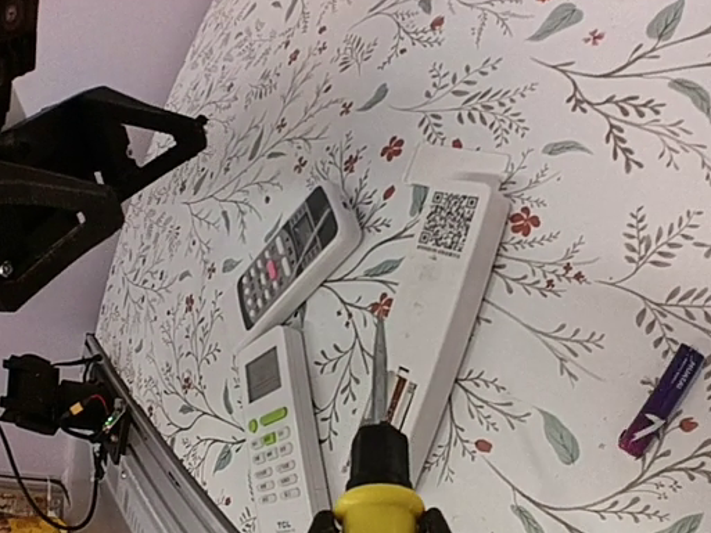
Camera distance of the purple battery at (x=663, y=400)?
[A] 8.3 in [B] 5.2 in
[B] 5.2 in

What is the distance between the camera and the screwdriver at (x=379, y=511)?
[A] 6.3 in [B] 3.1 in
[B] 3.1 in

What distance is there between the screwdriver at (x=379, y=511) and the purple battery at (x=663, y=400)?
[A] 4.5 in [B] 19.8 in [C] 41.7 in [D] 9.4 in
[A] 4.5 in

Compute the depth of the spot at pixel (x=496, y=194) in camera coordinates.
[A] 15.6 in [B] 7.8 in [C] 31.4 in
[B] 7.8 in

